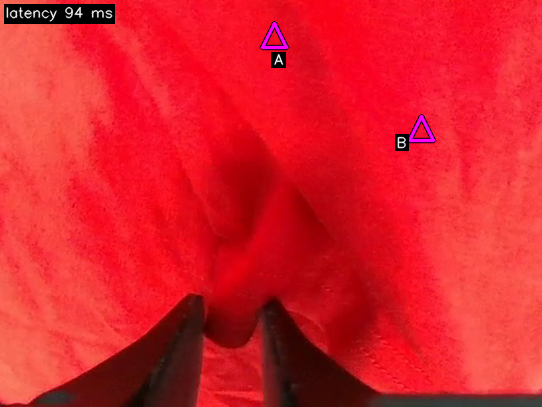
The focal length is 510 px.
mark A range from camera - 113 millimetres.
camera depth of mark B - 116 millimetres.
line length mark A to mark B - 38 millimetres.
